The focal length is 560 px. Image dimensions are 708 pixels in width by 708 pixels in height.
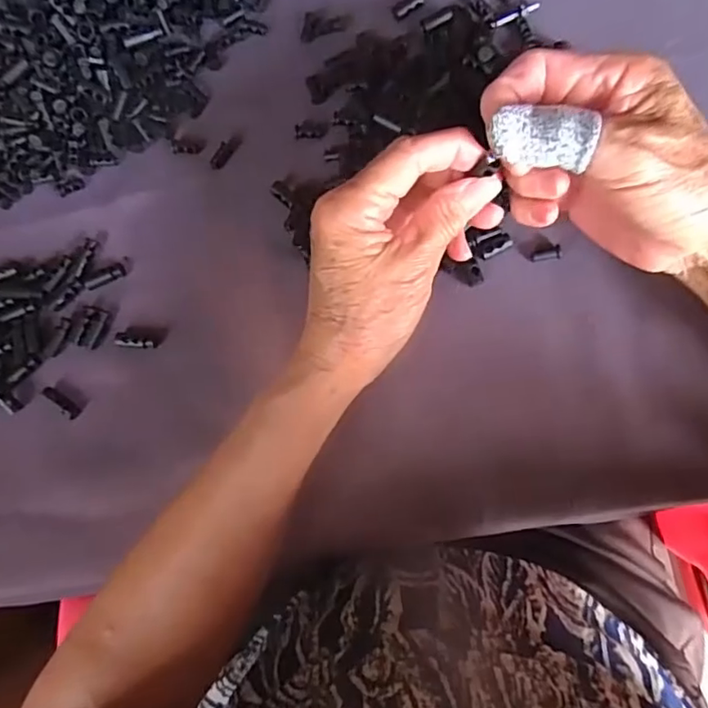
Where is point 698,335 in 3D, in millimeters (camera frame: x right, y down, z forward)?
(179, -10, 290)

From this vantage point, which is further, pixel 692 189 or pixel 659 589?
pixel 659 589

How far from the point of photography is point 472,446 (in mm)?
306

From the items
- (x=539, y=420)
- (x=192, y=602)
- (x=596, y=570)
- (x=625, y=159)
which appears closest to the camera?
(x=625, y=159)

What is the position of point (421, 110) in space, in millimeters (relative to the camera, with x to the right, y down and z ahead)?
(39, -140, 322)

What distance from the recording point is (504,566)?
340 mm

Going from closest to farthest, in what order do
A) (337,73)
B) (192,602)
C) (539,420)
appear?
(192,602) < (539,420) < (337,73)

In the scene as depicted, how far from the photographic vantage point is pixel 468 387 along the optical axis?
1.014 feet

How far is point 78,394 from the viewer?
34.1 cm

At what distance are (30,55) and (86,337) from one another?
0.557 feet

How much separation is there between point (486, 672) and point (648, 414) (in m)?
0.153

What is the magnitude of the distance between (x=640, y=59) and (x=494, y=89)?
0.060 m

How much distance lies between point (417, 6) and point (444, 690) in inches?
14.69

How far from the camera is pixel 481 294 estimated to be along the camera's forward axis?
314 millimetres

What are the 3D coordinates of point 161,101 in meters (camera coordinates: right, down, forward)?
(-0.119, -0.156, 0.346)

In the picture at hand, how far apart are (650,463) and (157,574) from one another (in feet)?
0.843

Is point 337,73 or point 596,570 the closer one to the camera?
point 337,73

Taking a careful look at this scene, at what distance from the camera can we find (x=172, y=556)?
27.5 centimetres

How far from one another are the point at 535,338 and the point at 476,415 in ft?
0.176

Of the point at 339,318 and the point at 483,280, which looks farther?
the point at 483,280

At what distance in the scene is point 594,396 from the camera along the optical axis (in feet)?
0.982

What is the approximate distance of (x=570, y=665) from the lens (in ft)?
0.906

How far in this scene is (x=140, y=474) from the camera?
337 mm
